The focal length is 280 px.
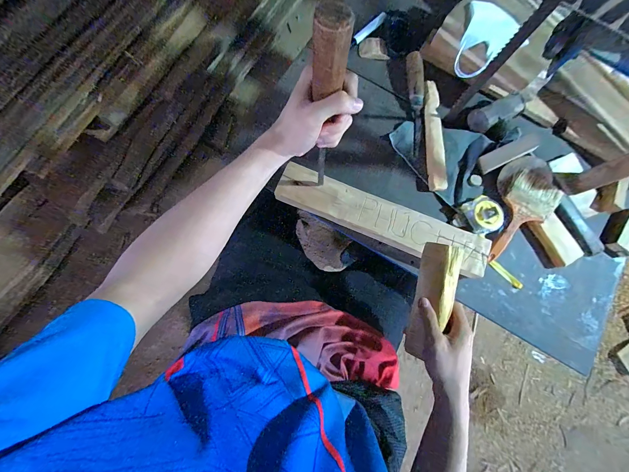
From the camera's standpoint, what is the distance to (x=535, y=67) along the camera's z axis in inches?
19.84

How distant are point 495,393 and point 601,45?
1380 millimetres

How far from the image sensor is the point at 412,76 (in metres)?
0.58

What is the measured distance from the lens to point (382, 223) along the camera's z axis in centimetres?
50.2

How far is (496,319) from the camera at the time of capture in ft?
1.71

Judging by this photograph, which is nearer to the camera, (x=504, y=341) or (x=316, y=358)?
(x=316, y=358)

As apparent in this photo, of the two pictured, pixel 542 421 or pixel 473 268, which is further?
pixel 542 421

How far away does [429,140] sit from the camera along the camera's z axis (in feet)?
1.85

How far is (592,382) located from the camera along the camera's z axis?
131.3 cm

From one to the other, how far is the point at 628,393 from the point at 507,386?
62.2cm

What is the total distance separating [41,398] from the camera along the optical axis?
0.21 meters

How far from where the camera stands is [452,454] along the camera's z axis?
341 millimetres

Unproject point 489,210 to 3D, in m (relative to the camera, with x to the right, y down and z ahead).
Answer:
(0.331, -0.048, 0.526)

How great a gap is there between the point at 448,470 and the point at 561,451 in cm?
140.6

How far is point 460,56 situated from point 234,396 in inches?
27.63

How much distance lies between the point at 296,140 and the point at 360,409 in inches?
13.85

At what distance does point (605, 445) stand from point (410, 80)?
180.2cm

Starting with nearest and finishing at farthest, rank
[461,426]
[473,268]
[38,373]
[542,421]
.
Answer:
[38,373] → [461,426] → [473,268] → [542,421]

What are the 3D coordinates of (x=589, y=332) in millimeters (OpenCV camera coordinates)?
(517, 182, 523)

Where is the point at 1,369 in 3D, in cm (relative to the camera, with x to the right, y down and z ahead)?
(-22.6, 9.6, 20.1)

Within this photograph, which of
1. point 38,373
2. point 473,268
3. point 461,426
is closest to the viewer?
point 38,373

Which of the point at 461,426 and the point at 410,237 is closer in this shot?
the point at 461,426

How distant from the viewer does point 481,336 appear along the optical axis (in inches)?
50.77
